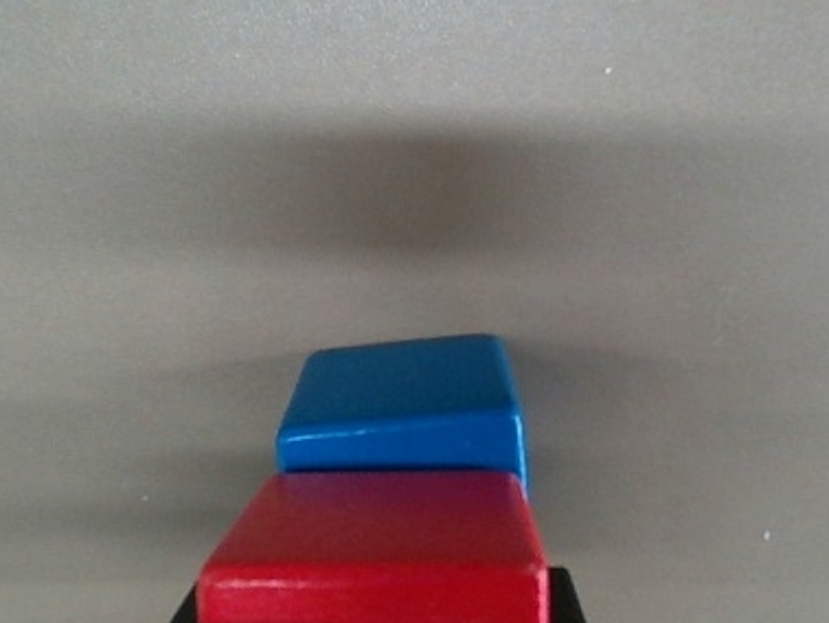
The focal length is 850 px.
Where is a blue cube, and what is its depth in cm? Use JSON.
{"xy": [409, 404], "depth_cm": 17.6}
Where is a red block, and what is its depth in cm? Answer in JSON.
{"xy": [373, 602], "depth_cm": 12.4}
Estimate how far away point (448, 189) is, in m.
0.203
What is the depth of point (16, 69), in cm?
19.2
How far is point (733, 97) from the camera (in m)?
0.200
